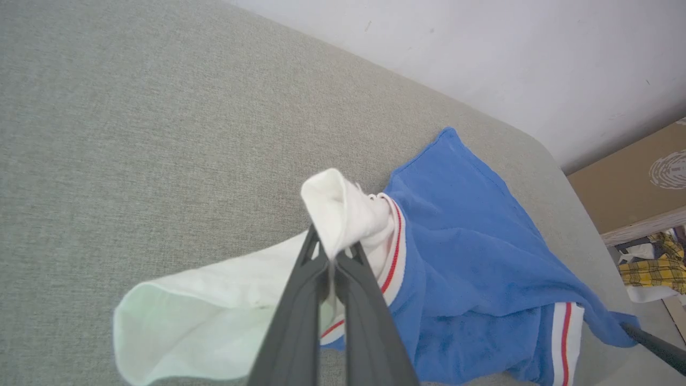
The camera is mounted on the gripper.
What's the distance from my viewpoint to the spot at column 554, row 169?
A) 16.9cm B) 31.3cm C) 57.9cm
C)
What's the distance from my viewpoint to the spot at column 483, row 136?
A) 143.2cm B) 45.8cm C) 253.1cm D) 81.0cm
B)
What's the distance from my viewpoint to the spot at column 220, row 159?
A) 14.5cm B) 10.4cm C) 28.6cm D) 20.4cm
D)
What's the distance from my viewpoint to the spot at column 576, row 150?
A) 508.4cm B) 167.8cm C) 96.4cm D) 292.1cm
C)
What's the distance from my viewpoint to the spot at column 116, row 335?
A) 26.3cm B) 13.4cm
B)
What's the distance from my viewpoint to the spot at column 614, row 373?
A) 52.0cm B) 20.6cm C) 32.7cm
C)
